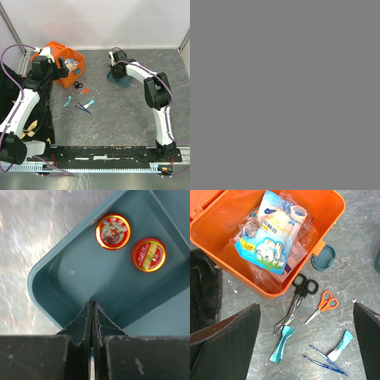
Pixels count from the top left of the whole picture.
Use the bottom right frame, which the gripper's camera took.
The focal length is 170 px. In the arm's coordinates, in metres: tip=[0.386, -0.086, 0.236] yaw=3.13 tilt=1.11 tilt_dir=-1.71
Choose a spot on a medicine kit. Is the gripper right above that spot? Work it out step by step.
Medicine kit: pixel (213, 234)
Spot straight below the gripper: (279, 316)
Error right in the picture ≈ -0.123 m
Error up in the picture ≈ 0.134 m
Picture right, in the arm's axes = (cos(yaw), sin(yaw)) = (cos(3.13), sin(3.13)) = (-1.000, 0.012)
Picture up, in the arm's axes = (-sin(yaw), cos(yaw)) = (-0.012, -1.000)
Move = error right × picture right + error up × picture up = -0.123 × (-1.000, 0.012) + 0.134 × (-0.012, -1.000) = (0.121, -0.135) m
Goal = tip + move = (0.386, -0.086) + (0.121, -0.135) = (0.507, -0.221) m
Length of the move = √(0.121² + (-0.135)²) = 0.181 m
Lined up (within 0.02 m)? 0.181 ≥ 0.02, so no
